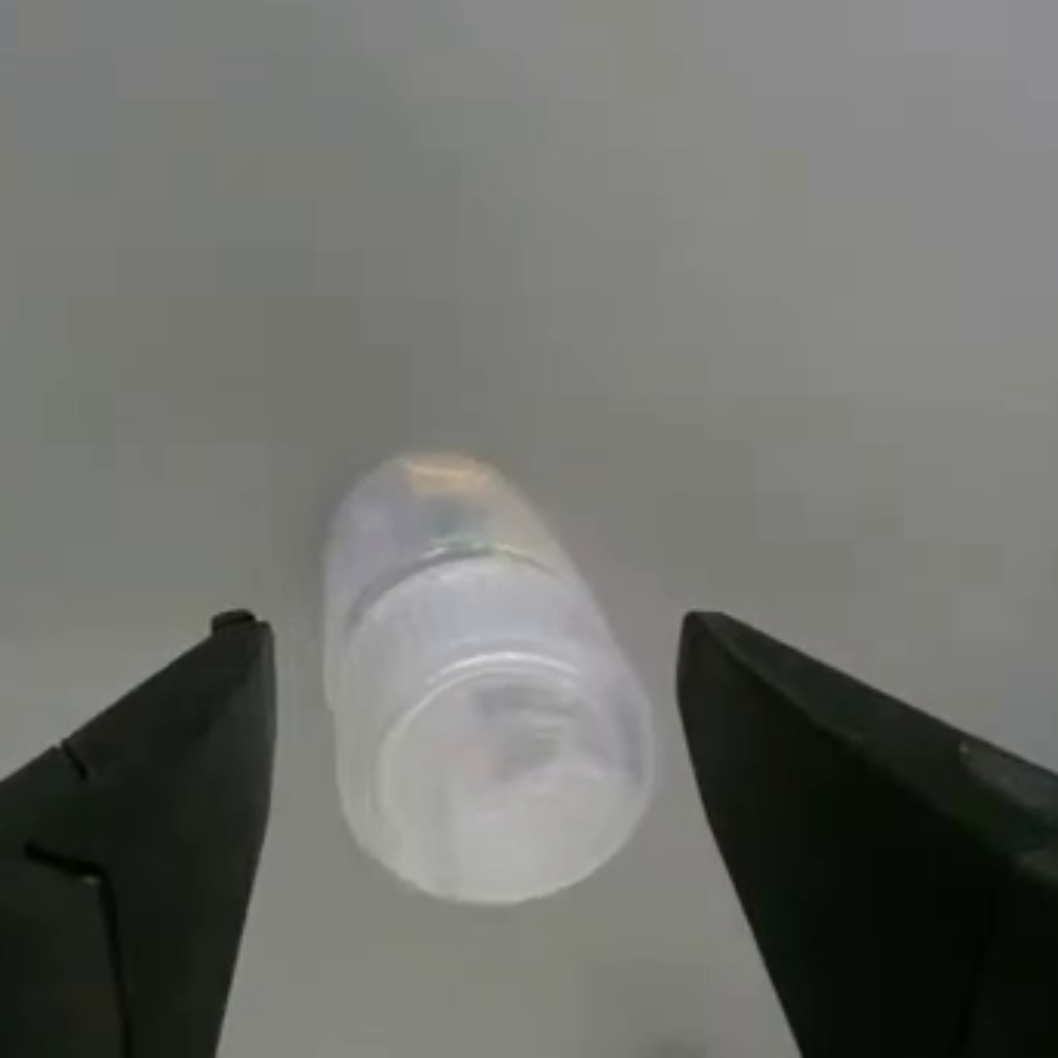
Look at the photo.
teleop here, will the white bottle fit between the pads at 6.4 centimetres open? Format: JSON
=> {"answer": true}
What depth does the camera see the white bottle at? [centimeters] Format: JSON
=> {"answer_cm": 9.4}
